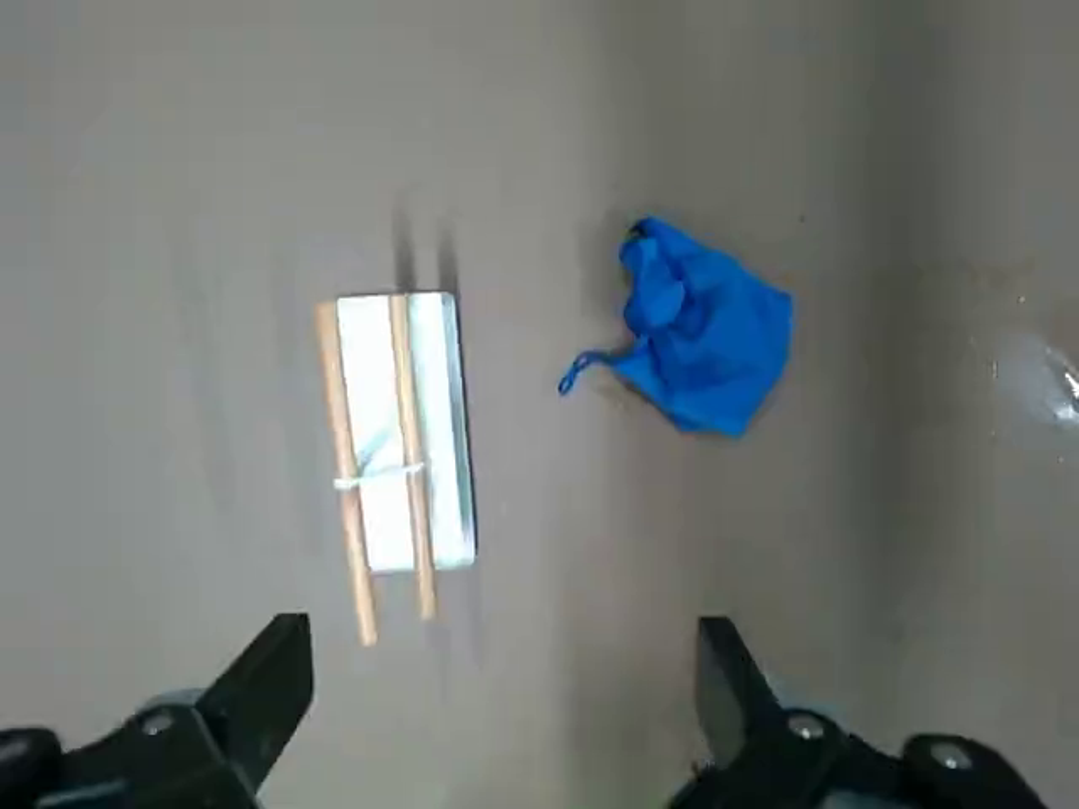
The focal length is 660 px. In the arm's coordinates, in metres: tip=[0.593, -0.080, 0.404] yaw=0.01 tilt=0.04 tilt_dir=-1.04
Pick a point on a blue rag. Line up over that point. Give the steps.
Blue rag: pixel (710, 327)
Spot straight below the gripper: (530, 395)
Gap right in the picture ≈ 0.144 m
Gap up in the picture ≈ 0.058 m
Picture right, in the arm's axes = (cos(yaw), sin(yaw)) = (cos(0.01), sin(0.01)) = (1.000, 0.010)
Picture up, in the arm's axes = (-sin(yaw), cos(yaw)) = (-0.010, 1.000)
Move = gap right × picture right + gap up × picture up = 0.144 × (1.000, 0.010) + 0.058 × (-0.010, 1.000) = (0.143, 0.059) m
Goal = tip + move = (0.593, -0.080) + (0.143, 0.059) = (0.736, -0.021) m
Distance to move = √(0.143² + 0.059²) = 0.155 m
Lined up before the move (within 0.02 m)? 0.155 ≥ 0.02, so no
